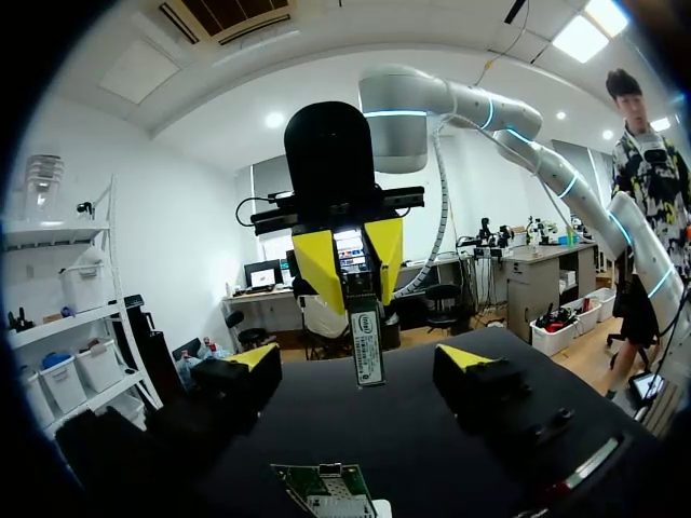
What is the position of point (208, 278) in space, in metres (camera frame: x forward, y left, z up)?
(2.228, 1.700, -0.173)

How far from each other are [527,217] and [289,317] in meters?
3.839

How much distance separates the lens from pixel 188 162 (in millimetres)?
1928

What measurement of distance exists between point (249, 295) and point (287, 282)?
0.595 metres

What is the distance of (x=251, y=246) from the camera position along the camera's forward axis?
3.046m

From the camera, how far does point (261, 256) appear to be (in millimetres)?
3070

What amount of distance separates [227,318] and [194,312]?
1.248ft

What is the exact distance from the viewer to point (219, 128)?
1714 millimetres

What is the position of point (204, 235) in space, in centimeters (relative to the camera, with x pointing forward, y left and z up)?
(224.1, 178.9, 33.3)

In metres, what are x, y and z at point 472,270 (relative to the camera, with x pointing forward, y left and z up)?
(2.470, -1.390, -0.076)

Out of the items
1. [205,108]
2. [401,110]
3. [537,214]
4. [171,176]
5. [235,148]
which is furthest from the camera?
[537,214]

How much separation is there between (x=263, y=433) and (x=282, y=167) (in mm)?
3263

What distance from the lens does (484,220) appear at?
1.998 meters

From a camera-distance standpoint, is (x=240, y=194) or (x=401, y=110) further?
(x=240, y=194)

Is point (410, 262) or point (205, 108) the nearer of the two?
point (205, 108)

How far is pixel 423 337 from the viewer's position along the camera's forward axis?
88.88 inches

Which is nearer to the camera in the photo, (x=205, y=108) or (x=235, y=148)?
(x=205, y=108)

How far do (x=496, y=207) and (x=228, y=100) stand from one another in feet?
11.295

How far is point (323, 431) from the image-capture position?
1.001 ft

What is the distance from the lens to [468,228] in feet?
9.169

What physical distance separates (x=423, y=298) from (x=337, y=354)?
3.998ft

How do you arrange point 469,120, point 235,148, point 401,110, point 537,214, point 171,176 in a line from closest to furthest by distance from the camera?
point 401,110, point 469,120, point 171,176, point 235,148, point 537,214

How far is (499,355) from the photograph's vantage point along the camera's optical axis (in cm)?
40.2
